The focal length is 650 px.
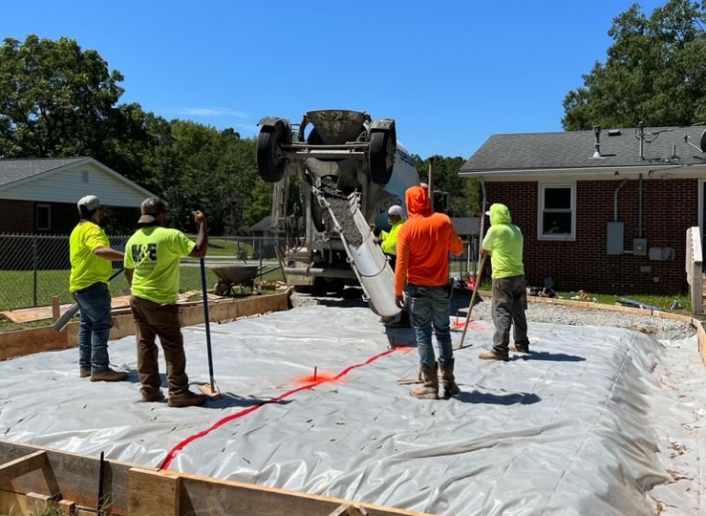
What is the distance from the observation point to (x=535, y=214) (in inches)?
634

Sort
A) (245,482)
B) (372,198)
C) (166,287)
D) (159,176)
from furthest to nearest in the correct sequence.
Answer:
(159,176) → (372,198) → (166,287) → (245,482)

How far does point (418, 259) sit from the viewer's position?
563 cm

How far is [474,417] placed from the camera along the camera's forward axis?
5.06 metres

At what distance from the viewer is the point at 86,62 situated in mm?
38964

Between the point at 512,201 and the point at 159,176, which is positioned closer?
the point at 512,201

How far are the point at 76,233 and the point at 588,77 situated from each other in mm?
42919

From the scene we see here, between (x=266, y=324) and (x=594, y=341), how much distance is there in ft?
15.0

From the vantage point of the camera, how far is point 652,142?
1682 centimetres

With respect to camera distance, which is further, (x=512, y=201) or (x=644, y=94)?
(x=644, y=94)

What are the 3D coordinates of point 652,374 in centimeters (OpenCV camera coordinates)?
(347, 134, 745)

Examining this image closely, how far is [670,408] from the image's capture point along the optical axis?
609 centimetres

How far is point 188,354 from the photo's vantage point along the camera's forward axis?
768cm

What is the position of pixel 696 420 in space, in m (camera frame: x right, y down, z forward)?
(3.03, 1.43, 5.68)

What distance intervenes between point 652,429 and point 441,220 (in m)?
2.48

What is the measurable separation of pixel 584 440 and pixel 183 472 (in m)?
2.62

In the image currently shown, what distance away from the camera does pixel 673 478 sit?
437 cm

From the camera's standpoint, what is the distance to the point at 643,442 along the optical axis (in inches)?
191

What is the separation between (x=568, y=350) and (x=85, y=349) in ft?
17.4

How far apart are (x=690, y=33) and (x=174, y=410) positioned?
120 feet

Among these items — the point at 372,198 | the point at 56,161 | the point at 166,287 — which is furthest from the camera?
the point at 56,161

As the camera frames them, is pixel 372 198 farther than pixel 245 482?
Yes

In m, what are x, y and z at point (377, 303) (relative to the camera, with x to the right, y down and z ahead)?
(0.36, 0.64, 9.35)
